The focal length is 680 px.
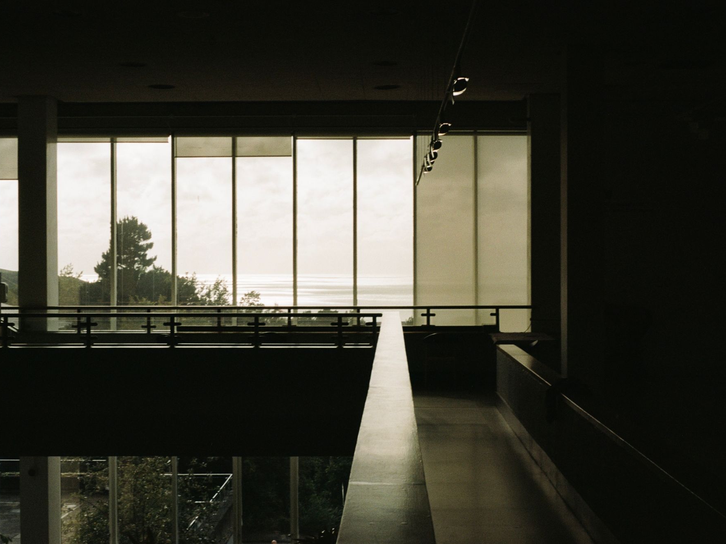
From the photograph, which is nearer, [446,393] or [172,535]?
[446,393]

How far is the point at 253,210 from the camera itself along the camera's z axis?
14.2 m

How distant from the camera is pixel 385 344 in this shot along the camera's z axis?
582 centimetres

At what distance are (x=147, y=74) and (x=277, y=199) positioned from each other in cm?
424

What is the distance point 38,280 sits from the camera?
40.5 feet

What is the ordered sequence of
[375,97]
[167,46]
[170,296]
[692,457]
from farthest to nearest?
[170,296] → [375,97] → [167,46] → [692,457]

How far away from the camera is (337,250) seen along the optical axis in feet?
46.4

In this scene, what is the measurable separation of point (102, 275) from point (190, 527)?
543cm

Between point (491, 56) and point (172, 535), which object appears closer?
point (491, 56)

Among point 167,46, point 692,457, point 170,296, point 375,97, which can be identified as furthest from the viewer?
point 170,296

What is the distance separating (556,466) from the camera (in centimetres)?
536

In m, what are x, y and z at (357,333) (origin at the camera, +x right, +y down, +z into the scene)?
(-0.09, 1.00, 11.02)

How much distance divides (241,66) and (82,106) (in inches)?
205

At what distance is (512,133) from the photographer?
13500mm

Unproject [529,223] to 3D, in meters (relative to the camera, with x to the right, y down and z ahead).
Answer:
(3.00, -0.87, 12.20)

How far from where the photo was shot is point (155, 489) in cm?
1359

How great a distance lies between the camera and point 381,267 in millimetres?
13971

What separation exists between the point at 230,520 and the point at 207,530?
0.53 meters

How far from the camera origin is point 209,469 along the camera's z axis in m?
13.5

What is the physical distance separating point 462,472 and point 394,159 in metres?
8.86

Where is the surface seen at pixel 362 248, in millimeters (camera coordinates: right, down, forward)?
(-10, -496, 14036)

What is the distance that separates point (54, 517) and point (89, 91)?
24.2 ft

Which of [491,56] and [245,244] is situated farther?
[245,244]
